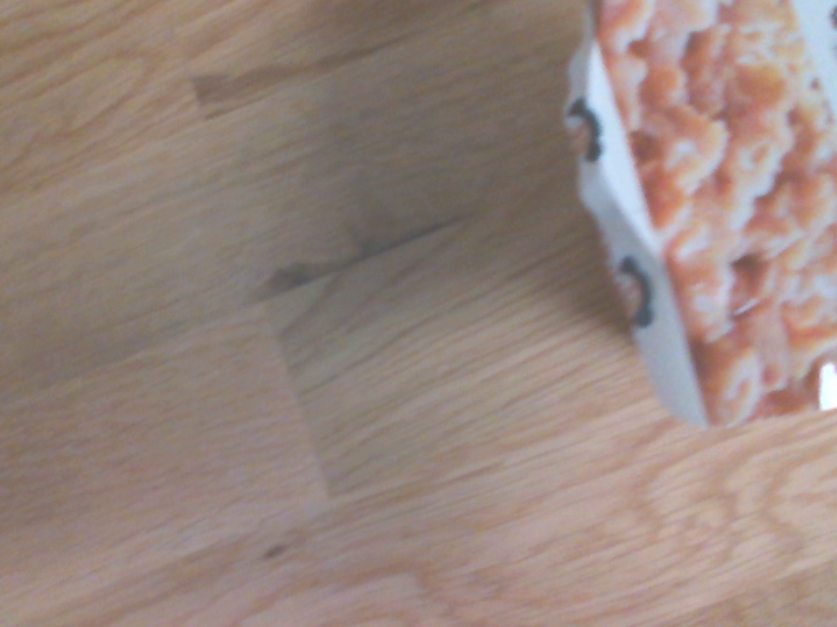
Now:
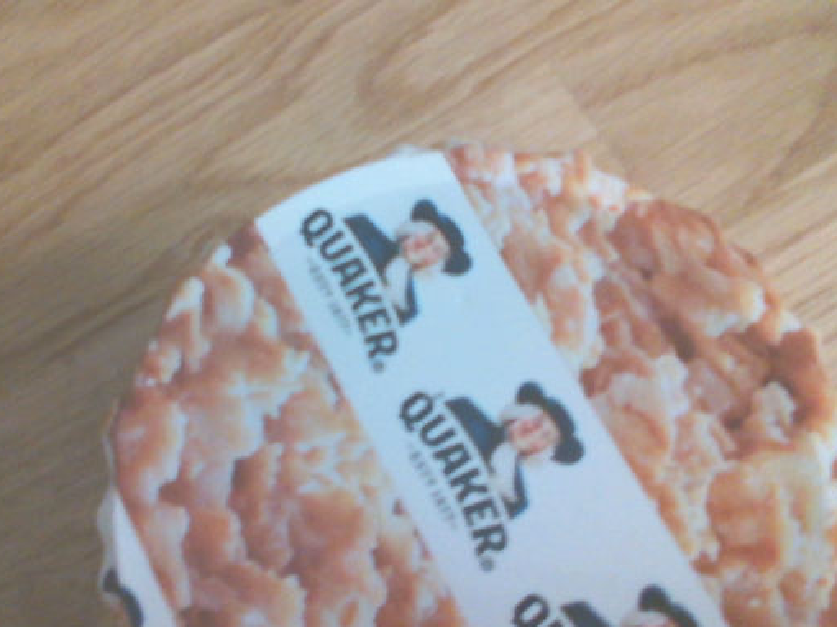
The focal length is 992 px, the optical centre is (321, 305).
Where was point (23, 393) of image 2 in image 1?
[444, 33]
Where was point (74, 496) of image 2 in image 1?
[478, 118]
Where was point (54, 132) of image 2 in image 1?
out of view
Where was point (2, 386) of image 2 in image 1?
[427, 25]
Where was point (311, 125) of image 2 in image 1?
out of view
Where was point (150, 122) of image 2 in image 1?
out of view
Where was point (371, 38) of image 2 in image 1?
out of view
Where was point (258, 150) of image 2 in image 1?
out of view
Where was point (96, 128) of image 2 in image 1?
out of view
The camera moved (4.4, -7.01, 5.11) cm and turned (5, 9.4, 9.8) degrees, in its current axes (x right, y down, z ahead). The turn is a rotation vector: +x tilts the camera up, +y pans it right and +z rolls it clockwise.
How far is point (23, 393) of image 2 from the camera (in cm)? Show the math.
Same point in image 1: (444, 33)
Lens distortion: small
With the camera's turn undone = (444, 33) rotated by (-5, -9.4, -9.8) degrees = (241, 122)
Shift in y = 122 - 393 = -271 px
Pixels from centre = 122 - 305 = -183 px
Depth = (focal length · move down - pixels from centre · move ahead) / shift = (992 · (-7.01) - (-183) · 5.11) / (-271) = (-6953.92 - (-935.13)) / (-271) = -6018.79 / (-271) = 22.2 cm
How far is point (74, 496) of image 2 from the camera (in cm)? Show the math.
Same point in image 1: (478, 118)
Lens distortion: small
With the camera's turn undone = (478, 118) rotated by (-5, -9.4, -9.8) degrees = (288, 198)
Shift in y = 198 - 496 = -298 px
Pixels from centre = 198 - 305 = -107 px
Depth = (focal length · move down - pixels from centre · move ahead) / shift = (992 · (-7.01) - (-107) · 5.11) / (-298) = (-6953.92 - (-546.77)) / (-298) = -6407.15 / (-298) = 21.5 cm
